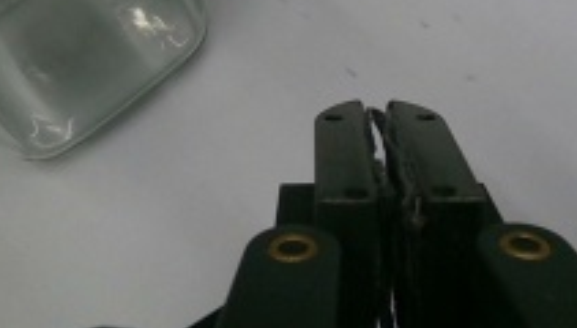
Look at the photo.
Work out how far the spot at pixel (x=6, y=299) is from the camera's viewpoint. Use m. Digits only.
0.164
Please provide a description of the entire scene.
A dark gripper with two jaws and brass-coloured rings extends upward from the lower edge of the view over a pale, plain surface. A transparent container with rounded corners is partly visible in the upper left. The surface bears a few faint marks and is otherwise largely empty.
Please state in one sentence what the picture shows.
The picture shows a dark two-jawed gripper above a pale surface, with part of a clear, rounded container in the upper left corner.
Hey, which is nearer the camera, the jar located at (x=39, y=39) or the spot at pixel (x=567, y=15)?
jar located at (x=39, y=39)
